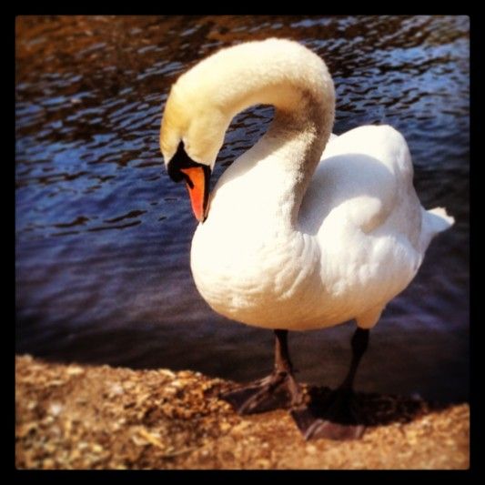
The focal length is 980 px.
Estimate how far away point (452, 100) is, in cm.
236.4
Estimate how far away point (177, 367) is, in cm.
242.2
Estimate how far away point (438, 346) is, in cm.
230.9
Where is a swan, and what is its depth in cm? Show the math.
Pixel: (294, 213)
Edges: (245, 44), (357, 437)
Size in the image = √((357 - 245)² + (437 - 44)²) = 409 px
Actual size ≈ 82.0 cm
Depth = focal length × actual size / size in the image = 980 × 82.0 / 409 = 196.5 cm
